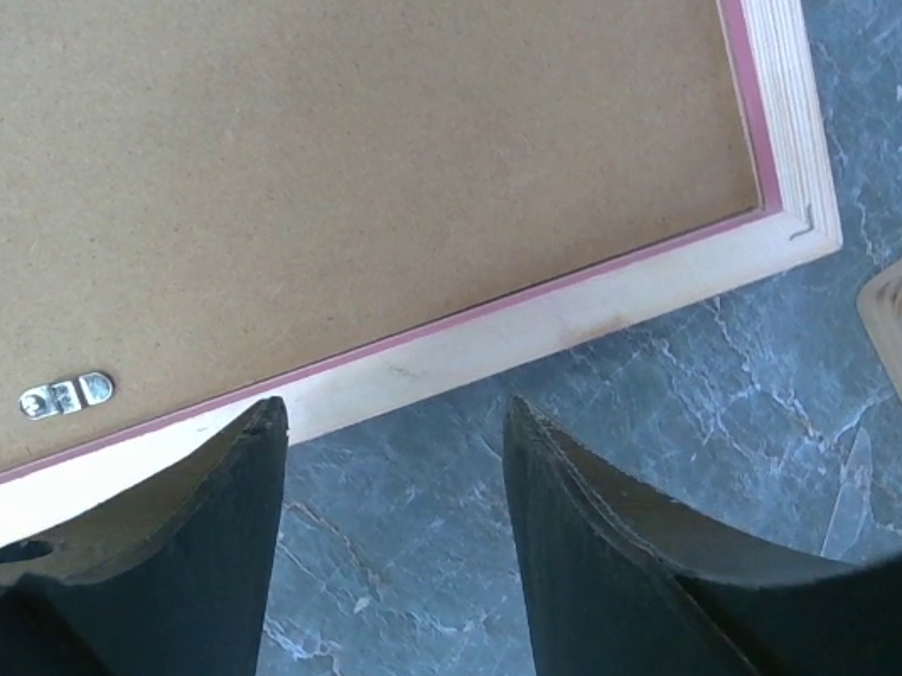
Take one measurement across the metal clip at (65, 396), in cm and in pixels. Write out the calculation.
True size ≈ 2.2 cm
Endpoints: (22, 409), (111, 384)
Apparent size = sqrt((111 - 22)^2 + (409 - 384)^2) = 92 px
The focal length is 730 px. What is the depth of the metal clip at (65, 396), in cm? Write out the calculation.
Depth = focal length * true size / apparent size = 730 * 2.2 / 92 = 17.5 cm
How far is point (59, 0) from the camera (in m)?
0.161
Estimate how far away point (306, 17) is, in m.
0.169
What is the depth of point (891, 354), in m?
0.210
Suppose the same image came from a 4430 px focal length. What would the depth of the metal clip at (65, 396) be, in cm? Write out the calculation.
Depth = focal length * true size / apparent size = 4430 * 2.2 / 92 = 105.9 cm
